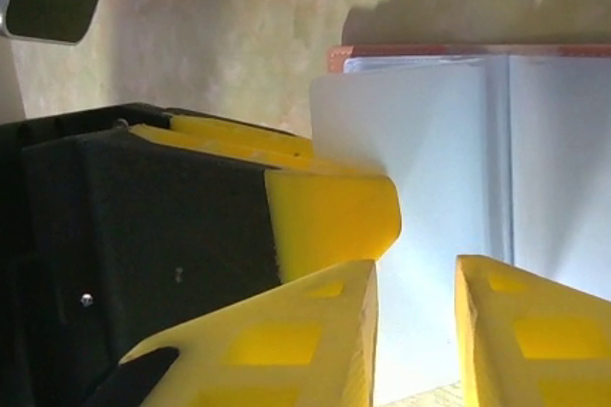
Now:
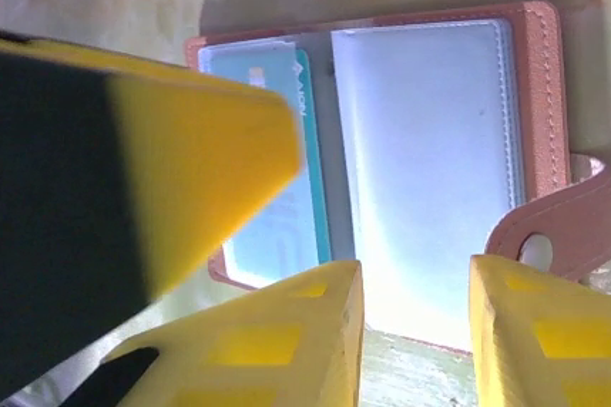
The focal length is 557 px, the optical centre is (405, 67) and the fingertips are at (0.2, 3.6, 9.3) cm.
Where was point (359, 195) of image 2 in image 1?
[527, 233]
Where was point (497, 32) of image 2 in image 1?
out of view
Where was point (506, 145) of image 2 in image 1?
out of view
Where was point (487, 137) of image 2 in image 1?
out of view
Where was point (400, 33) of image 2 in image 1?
[597, 66]
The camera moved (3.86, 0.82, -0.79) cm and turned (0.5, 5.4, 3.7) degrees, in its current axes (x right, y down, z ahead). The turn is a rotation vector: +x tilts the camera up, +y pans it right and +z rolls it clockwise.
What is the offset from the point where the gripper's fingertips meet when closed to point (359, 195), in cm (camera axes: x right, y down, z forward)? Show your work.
In image 1: (527, 233)
Lens distortion: small
With the camera's turn undone = (527, 233) rotated by (-0.5, -5.4, -3.7) degrees = (484, 229)
Shift in x = 484 - 359 = 125 px
Pixels from centre = 484 - 405 = 79 px
Depth = (focal length * move right - pixels from centre * move ahead) / shift = (557 * 3.86 - 79 * (-0.79)) / 125 = (2150.02 - (-62.41)) / 125 = 2212.43 / 125 = 17.7 cm
Right of the camera = (x - centre x) * depth / focal length = (359 - 405) * 17.7 / 557 = -1.5 cm
Down from the camera = (y - centre y) * depth / focal length = (195 - 67) * 17.7 / 557 = 4.1 cm
From the fingertips = (right, down, depth) - fingertips = (-1.5, 4.1, 17.7) - (0.2, 3.6, 9.3) = (-1.7, 0.5, 8.4) cm
Between the fingers? no
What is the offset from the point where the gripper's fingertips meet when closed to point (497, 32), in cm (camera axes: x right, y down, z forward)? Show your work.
In image 1: out of view, so can't triangulate
Depth by eye ~ 14.5 cm
Right of the camera = (x - centre x) * depth / focal length = (497 - 405) * 14.5 / 557 = 2.4 cm
Down from the camera = (y - centre y) * depth / focal length = (32 - 67) * 14.5 / 557 = -0.9 cm
From the fingertips = (right, down, depth) - fingertips = (2.4, -0.9, 14.5) - (0.2, 3.6, 9.3) = (2.2, -4.5, 5.2) cm
Between the fingers? no
